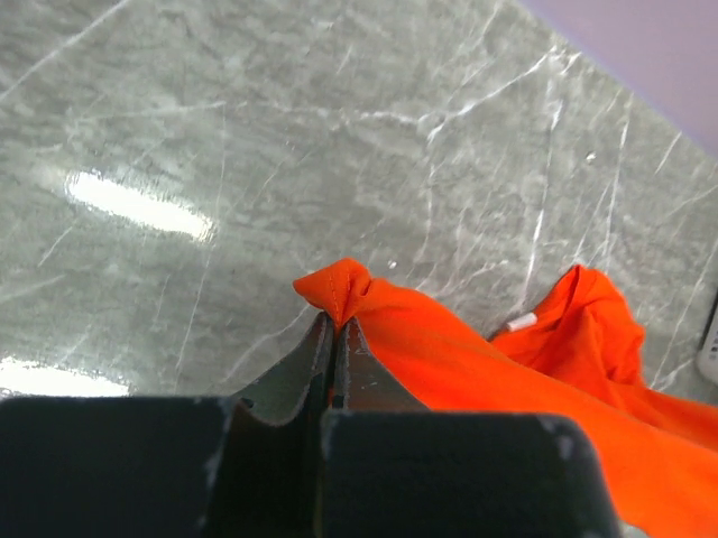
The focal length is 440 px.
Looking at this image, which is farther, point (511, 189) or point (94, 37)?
point (511, 189)

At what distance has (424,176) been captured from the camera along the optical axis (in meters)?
0.373

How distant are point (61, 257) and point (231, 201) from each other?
0.367ft

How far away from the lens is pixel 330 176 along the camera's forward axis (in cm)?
34.0

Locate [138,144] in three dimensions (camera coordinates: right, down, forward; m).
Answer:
(-0.144, -0.084, 0.286)

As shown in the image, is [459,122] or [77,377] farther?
[459,122]

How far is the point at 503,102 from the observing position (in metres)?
0.402

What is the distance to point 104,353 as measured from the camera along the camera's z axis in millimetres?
285

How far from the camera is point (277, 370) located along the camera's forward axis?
0.311 ft

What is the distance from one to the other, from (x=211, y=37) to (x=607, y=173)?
403mm

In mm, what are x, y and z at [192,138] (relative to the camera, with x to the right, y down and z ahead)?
(-113, -91, 299)

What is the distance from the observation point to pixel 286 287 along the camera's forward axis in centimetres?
33.1

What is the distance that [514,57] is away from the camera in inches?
15.90

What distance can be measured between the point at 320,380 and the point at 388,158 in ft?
0.964

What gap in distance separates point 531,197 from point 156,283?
33.7 centimetres

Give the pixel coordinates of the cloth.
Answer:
(471,359)

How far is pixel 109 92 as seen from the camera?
0.911 ft

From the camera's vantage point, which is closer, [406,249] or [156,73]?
[156,73]
